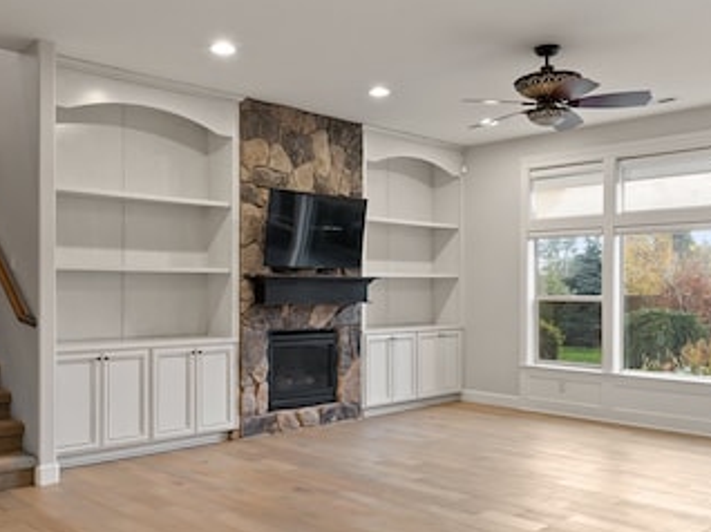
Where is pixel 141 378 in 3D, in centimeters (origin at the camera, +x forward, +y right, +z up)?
(558, -168, -88)

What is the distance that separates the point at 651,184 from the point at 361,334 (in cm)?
315

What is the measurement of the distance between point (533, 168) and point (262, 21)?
170 inches

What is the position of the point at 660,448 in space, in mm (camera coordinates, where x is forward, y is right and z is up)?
(6228, 2505, -1516)

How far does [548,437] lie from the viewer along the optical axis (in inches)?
260

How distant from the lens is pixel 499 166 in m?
8.38

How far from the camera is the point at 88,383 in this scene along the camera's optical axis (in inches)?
206

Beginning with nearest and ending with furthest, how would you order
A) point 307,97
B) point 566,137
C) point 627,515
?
point 627,515, point 307,97, point 566,137

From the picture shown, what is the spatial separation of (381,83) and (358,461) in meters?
3.02

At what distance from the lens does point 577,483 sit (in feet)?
16.5

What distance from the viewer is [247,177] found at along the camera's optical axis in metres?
6.52

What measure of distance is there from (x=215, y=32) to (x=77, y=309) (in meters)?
2.46

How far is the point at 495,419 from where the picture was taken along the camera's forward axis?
7.50 meters

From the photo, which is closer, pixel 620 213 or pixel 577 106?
pixel 577 106

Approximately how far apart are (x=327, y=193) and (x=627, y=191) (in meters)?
2.95

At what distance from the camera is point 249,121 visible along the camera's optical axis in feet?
21.6

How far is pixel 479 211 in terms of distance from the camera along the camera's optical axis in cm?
854

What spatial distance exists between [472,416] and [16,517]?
477 centimetres

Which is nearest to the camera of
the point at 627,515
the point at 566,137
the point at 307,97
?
the point at 627,515

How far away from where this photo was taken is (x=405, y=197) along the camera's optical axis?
8558 millimetres

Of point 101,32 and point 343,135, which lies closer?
point 101,32

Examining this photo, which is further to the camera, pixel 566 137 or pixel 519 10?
pixel 566 137

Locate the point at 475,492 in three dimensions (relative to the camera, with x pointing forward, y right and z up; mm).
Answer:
(4741, 759, -1467)
